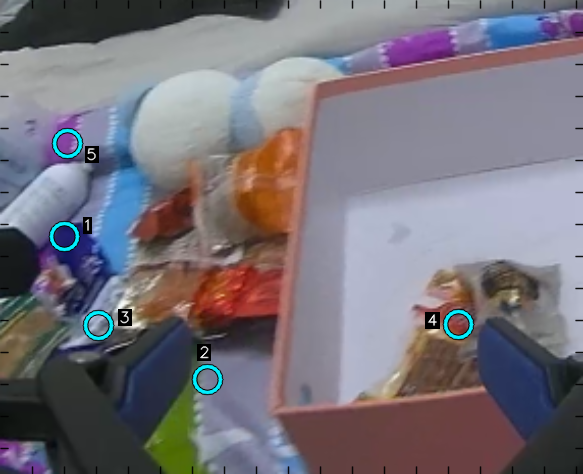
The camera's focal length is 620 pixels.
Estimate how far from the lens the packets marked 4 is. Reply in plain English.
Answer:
Around 16.5 inches.
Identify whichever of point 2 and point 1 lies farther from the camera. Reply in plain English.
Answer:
The more distant is point 1.
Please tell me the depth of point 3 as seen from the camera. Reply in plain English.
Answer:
It's roughly 19.3 inches from the lens.
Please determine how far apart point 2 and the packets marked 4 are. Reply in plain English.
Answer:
My estimate is 7.2 inches.
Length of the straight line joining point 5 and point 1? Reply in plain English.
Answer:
I get 7.8 inches.
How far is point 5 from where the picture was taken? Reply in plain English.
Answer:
About 27.1 inches from the camera.
